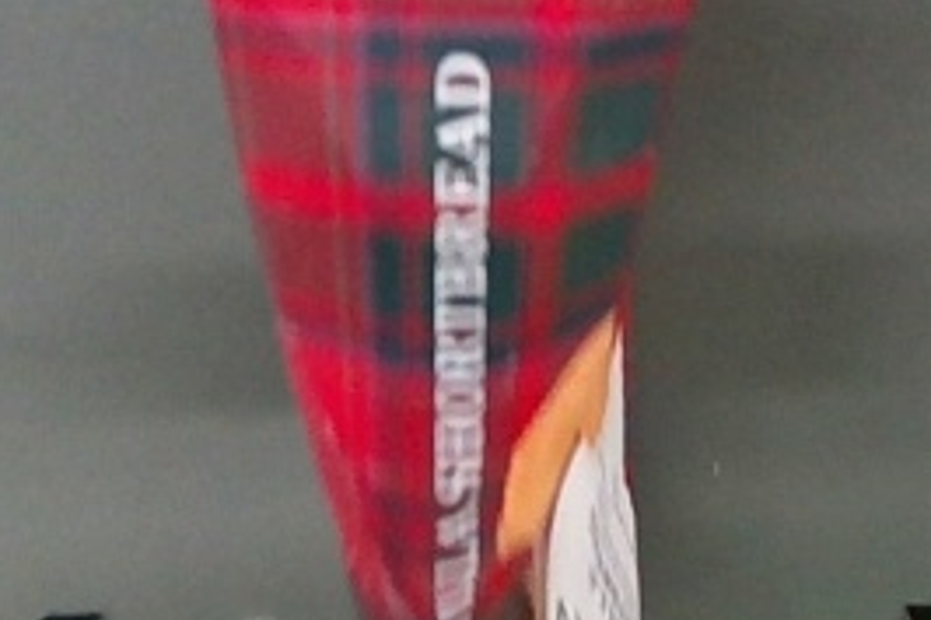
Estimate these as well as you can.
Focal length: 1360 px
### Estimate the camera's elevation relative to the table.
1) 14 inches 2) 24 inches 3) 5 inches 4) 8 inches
4)

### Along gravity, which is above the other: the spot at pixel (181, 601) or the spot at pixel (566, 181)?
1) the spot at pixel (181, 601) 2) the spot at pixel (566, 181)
2)

